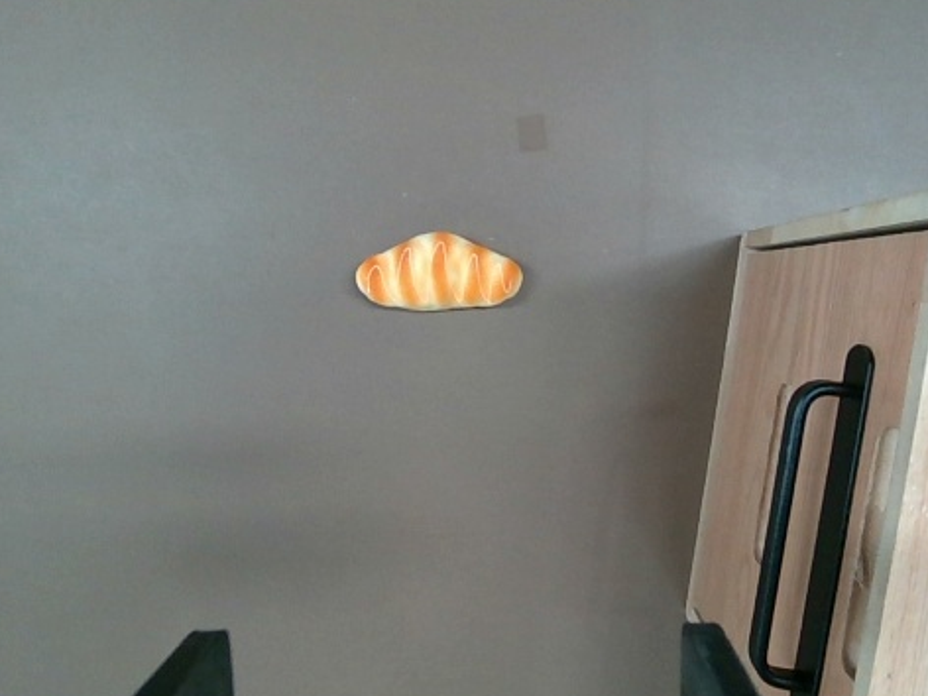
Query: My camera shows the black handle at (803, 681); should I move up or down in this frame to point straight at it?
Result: Down.
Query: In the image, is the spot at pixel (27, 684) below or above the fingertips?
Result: Below.
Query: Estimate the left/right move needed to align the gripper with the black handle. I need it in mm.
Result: Right 171 mm.
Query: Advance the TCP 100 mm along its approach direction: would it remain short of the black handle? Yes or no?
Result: Yes.
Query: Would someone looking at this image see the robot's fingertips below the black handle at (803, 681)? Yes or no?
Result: No.
